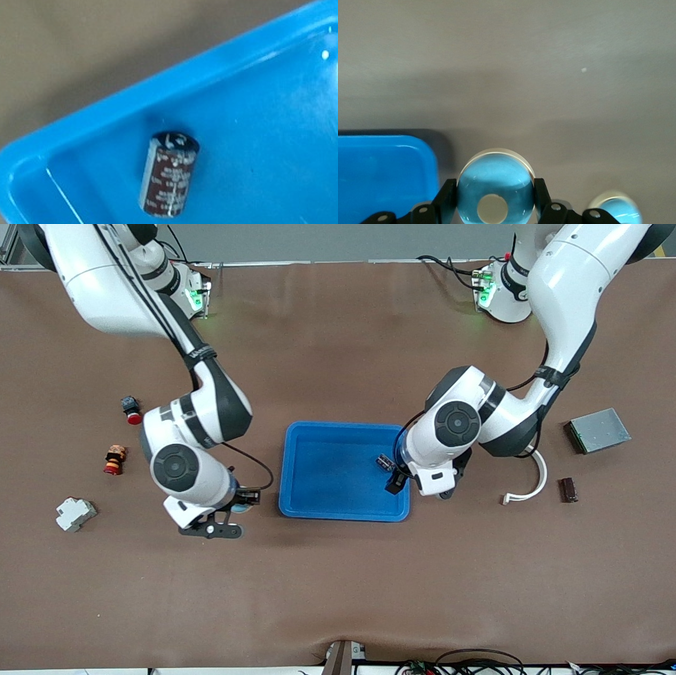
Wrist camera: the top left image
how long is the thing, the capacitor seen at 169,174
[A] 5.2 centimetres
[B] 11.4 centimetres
[A] 5.2 centimetres
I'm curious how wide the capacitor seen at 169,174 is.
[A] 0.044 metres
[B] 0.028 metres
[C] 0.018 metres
[B] 0.028 metres
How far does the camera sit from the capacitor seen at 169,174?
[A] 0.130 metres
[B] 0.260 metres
[B] 0.260 metres
